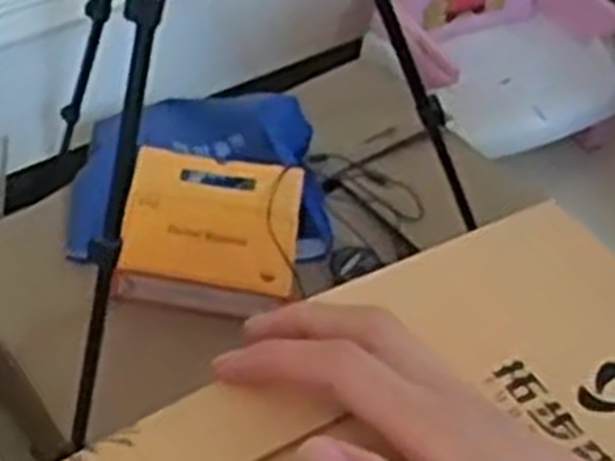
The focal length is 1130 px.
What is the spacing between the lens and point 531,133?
1.979 m

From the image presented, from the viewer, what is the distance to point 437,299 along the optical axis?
2.569ft

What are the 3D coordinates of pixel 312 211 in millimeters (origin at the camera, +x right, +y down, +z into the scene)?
(5, -27, 1596)

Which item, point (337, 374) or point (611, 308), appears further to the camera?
point (611, 308)

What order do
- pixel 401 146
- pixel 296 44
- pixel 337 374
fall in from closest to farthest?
pixel 337 374, pixel 401 146, pixel 296 44

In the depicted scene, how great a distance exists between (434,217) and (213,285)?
31.7 centimetres

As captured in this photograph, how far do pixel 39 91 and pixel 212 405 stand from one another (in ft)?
4.947

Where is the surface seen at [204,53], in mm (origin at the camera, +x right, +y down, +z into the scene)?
(-192, -331, 2107)

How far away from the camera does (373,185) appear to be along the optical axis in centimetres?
170.5

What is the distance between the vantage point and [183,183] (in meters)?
1.610

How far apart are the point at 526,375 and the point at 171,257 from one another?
2.837 ft

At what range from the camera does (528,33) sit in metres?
1.987

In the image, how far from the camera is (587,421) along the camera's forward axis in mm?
730

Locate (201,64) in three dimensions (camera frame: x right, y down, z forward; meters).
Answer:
(-0.199, -0.312, 2.119)

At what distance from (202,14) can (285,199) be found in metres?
0.611

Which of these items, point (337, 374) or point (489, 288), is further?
point (489, 288)

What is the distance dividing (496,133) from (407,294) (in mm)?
1217

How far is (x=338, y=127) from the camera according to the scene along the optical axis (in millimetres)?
1947

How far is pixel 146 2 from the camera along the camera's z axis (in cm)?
106.5

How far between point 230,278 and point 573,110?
765mm

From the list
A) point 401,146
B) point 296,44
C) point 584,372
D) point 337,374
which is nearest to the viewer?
point 337,374

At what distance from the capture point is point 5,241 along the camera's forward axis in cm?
160.8

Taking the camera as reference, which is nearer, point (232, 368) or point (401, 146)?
point (232, 368)
